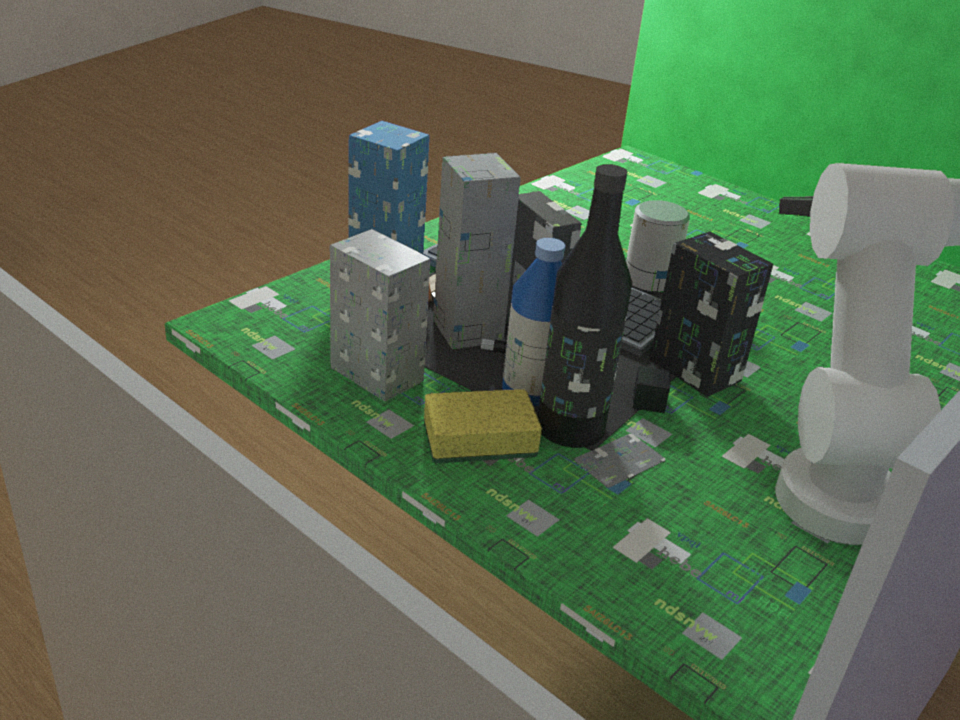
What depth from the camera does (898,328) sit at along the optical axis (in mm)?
907

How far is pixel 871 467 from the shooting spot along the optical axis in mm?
927

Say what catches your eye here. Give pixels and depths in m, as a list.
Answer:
- box (378, 313): 1.036 m
- can (654, 243): 1.301 m

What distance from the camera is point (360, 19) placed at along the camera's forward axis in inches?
200.27

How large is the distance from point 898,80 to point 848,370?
740mm

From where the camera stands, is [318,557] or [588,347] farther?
[588,347]

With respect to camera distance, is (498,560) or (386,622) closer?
(386,622)

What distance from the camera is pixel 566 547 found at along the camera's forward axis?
0.919 m

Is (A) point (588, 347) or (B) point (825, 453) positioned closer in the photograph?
(B) point (825, 453)

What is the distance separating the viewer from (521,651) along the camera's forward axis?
1753 millimetres

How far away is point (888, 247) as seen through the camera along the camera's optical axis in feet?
2.972

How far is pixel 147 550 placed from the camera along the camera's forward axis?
0.893m

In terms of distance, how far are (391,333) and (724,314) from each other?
0.370 m

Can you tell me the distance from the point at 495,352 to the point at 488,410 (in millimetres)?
175

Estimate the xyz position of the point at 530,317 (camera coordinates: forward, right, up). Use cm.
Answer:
(104.2, 5.4, 4.5)

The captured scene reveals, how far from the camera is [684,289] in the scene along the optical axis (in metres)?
1.121

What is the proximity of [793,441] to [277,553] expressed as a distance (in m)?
0.625

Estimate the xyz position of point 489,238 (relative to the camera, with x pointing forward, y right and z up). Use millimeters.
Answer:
(1119, 11, 139)
